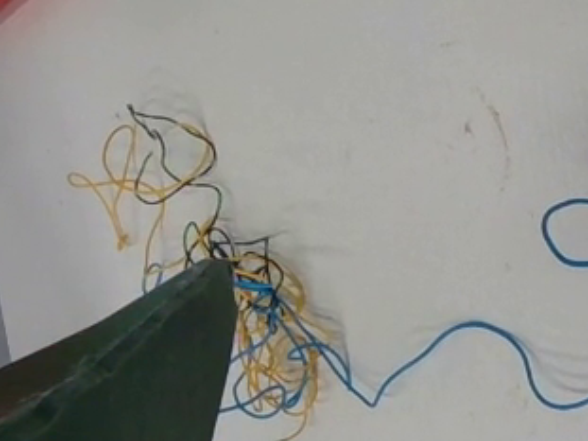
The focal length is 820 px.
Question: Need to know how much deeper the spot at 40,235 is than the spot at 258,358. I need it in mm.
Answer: 223 millimeters.

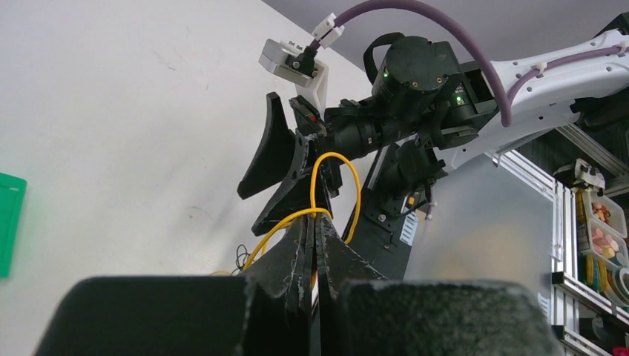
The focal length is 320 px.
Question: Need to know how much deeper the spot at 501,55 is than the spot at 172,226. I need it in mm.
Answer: 250 millimeters.

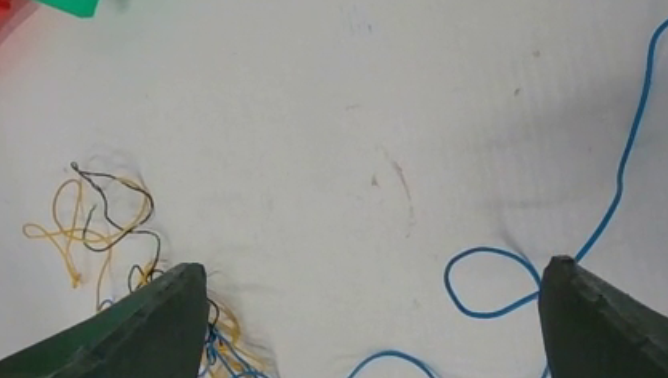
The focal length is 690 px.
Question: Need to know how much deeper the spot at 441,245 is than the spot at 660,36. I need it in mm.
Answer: 81 millimeters.

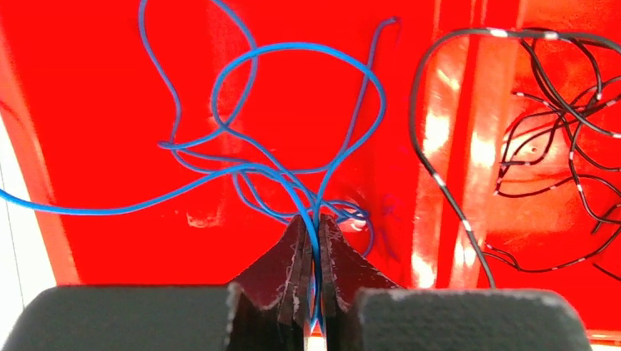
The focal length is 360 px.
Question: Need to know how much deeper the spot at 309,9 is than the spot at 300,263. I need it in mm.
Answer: 58 millimeters.

